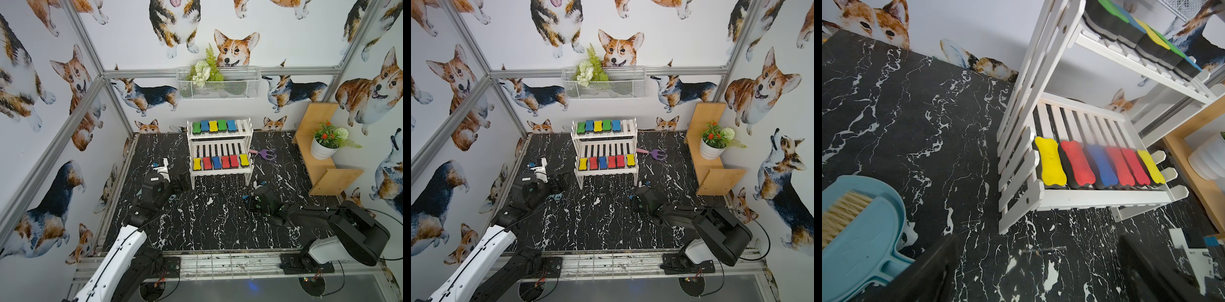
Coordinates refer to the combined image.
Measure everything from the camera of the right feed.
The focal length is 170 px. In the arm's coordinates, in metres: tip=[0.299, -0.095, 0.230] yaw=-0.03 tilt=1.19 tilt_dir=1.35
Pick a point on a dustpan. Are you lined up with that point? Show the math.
Dustpan: at (855, 235)
Where the gripper would land if lowered vertically: (976, 274)
Offset right in the image ~ -0.156 m
Offset up in the image ~ 0.031 m
Image right, in the arm's axes = (cos(yaw), sin(yaw)) = (cos(-0.03), sin(-0.03)) = (1.000, -0.030)
Image up, in the arm's axes = (-sin(yaw), cos(yaw)) = (0.030, 1.000)
Move = offset right * image right + offset up * image up = -0.156 * (1.000, -0.030) + 0.031 * (0.030, 1.000) = (-0.155, 0.036) m
New position = tip + move = (0.299, -0.095) + (-0.155, 0.036) = (0.144, -0.059) m
Distance to move = sqrt((-0.155)**2 + 0.036**2) = 0.159 m
Lined up (within 0.02 m)? 0.159 >= 0.02, so no
